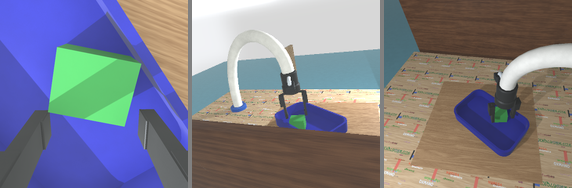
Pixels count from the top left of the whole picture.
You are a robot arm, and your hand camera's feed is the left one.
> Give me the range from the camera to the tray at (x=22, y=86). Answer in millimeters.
195mm
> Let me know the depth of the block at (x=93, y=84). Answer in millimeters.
145mm
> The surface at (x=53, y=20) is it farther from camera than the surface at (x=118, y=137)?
no
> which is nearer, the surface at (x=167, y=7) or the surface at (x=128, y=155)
the surface at (x=167, y=7)
